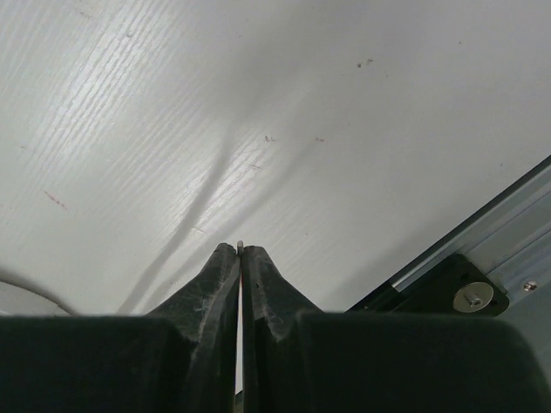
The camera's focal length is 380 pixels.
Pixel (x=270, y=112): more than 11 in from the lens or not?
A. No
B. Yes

A

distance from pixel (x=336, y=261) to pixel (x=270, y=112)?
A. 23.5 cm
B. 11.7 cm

B

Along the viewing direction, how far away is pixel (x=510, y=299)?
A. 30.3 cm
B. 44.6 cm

A

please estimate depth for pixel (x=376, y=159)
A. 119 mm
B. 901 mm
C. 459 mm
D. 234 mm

D

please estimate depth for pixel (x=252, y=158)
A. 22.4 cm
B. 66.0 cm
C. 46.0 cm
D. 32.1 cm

A

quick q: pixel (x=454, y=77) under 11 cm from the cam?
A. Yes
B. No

B

